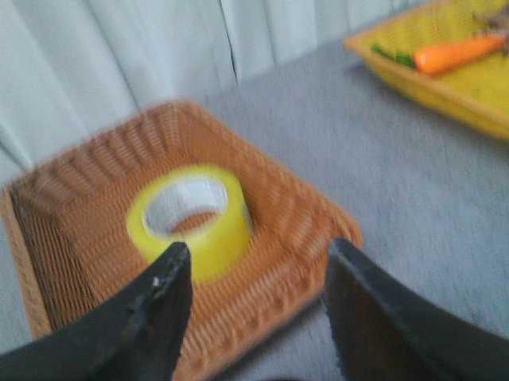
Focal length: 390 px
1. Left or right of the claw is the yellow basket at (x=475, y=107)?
right
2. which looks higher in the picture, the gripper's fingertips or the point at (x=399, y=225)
the point at (x=399, y=225)
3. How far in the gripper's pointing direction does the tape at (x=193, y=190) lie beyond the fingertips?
26.7 centimeters
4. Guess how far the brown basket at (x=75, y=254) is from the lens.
40.2 centimeters
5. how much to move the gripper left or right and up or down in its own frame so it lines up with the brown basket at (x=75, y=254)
17.9 centimeters left, 14.5 centimeters down
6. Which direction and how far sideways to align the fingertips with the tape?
5.8 centimeters left
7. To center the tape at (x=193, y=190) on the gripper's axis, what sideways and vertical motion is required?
5.8 centimeters left, 8.1 centimeters down
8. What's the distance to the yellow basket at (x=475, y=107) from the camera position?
38.7 centimeters
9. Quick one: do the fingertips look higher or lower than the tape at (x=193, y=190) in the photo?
lower
